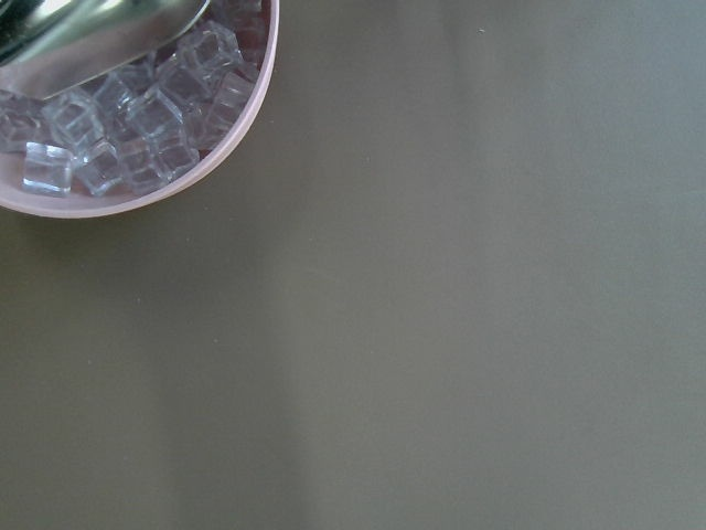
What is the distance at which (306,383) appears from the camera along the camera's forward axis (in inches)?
13.61

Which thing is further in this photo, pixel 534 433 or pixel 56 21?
pixel 534 433

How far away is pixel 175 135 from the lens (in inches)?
11.31

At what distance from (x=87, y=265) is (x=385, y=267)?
200 mm

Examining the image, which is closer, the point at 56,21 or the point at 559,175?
the point at 56,21

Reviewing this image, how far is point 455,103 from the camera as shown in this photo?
338mm

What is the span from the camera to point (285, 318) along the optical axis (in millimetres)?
344

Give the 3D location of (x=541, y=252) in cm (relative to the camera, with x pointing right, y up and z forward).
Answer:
(12.5, 0.7, 34.1)

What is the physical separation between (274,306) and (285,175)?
88mm

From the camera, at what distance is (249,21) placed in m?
0.28

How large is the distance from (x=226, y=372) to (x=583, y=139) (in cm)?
28.5

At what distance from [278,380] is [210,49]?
0.21 meters

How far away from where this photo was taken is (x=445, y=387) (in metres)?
0.34

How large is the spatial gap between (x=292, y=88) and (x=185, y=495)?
28.5cm

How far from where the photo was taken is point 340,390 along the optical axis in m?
0.35

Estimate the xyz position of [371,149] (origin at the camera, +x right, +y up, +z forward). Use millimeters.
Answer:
(11, 76, 339)

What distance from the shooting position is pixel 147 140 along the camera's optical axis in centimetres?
28.9

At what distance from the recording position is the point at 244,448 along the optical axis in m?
0.35

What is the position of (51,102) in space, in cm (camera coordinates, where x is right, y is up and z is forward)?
(-16.6, 8.8, 27.8)

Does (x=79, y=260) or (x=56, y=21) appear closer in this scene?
(x=56, y=21)

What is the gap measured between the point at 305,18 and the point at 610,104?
21.0cm
